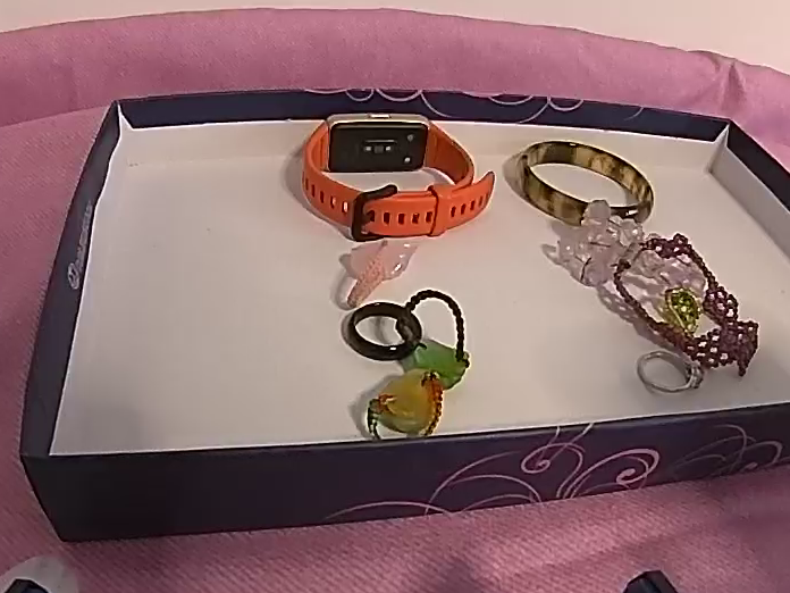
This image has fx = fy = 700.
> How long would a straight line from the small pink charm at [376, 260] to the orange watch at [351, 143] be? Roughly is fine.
~7 centimetres
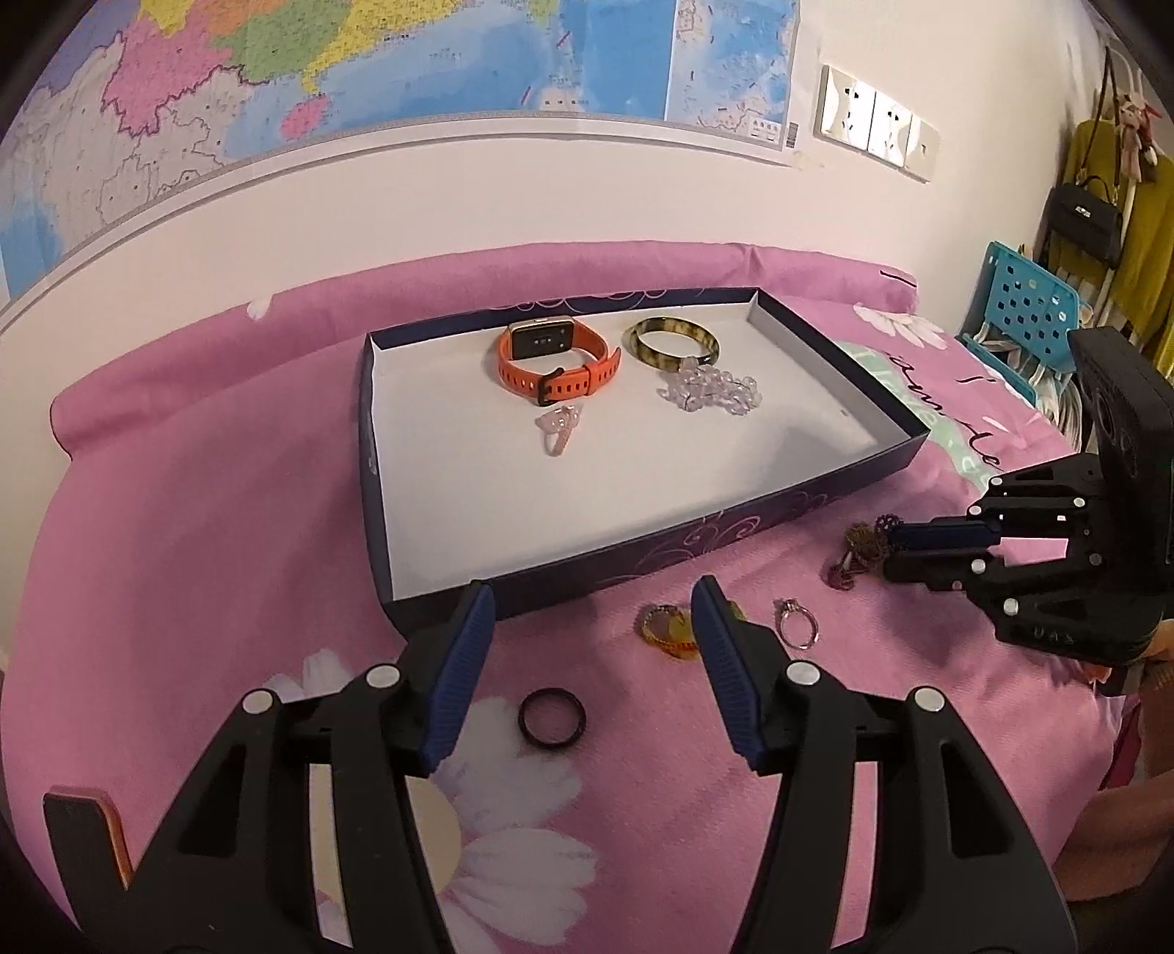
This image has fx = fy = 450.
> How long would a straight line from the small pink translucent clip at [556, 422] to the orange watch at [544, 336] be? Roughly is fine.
~7 centimetres
